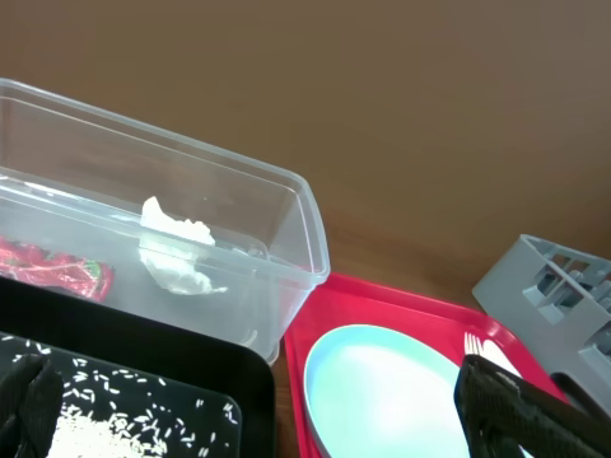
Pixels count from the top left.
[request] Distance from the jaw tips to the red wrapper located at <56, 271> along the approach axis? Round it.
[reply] Approximately 20 cm.
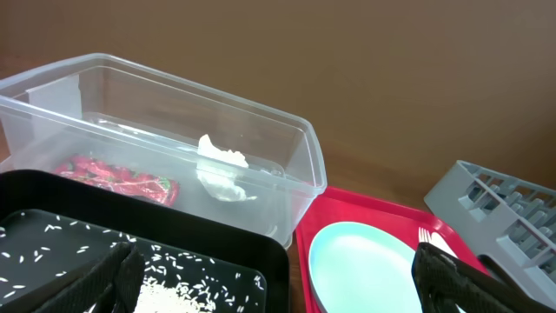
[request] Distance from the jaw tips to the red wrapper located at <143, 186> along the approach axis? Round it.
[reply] Approximately 20 cm.
